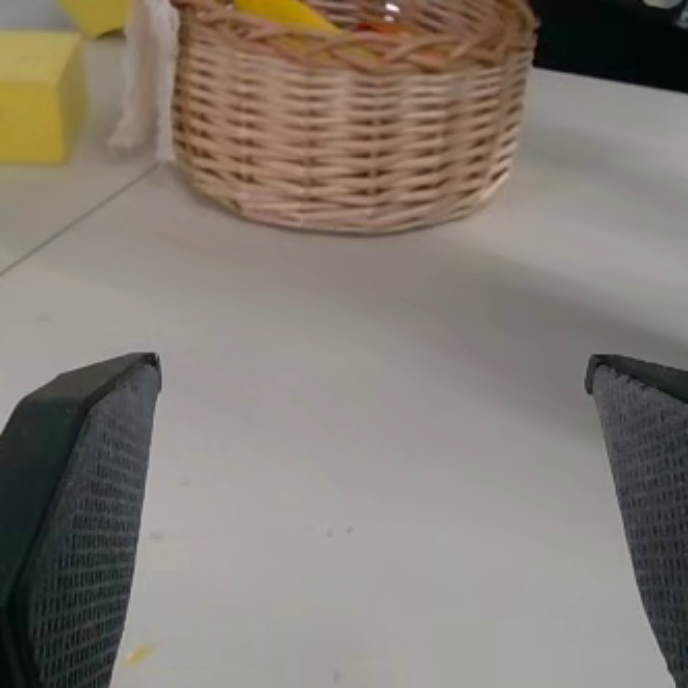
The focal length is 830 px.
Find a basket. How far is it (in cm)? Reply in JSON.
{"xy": [351, 112], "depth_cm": 39.0}
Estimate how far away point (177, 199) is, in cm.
45.5
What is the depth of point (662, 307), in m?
0.392
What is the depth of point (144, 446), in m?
0.100
